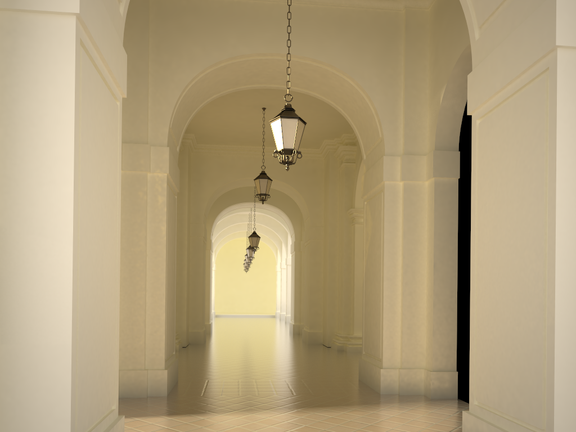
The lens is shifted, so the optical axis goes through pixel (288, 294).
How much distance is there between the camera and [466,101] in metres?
7.77

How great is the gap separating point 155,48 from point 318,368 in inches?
279

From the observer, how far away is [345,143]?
50.0ft

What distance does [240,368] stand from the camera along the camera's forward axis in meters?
11.0

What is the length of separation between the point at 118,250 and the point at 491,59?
13.3 feet

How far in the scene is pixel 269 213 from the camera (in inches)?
1038

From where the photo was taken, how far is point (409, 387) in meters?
8.20

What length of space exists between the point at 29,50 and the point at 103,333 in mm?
2203

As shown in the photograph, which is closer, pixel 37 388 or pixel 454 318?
pixel 37 388

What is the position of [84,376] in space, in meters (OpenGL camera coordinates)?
(-1.55, -0.62, -3.74)

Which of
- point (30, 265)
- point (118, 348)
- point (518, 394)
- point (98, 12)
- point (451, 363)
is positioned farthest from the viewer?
point (451, 363)

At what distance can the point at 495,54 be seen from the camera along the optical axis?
468 cm

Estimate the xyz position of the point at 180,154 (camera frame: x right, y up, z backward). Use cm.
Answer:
(-334, 437, -1534)

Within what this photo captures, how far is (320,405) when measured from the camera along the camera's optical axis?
731 centimetres

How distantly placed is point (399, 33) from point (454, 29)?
1.28 meters

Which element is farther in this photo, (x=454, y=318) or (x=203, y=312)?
(x=203, y=312)

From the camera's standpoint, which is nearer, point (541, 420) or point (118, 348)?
point (541, 420)

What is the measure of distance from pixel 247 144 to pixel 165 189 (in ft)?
29.1

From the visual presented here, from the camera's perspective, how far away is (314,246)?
16772mm

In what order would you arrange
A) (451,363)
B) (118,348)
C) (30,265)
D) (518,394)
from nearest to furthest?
(30,265) → (518,394) → (118,348) → (451,363)

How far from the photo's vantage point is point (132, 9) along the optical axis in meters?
7.79

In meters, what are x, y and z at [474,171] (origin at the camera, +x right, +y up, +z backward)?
(1.95, 1.28, -5.15)

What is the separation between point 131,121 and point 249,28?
8.08 feet
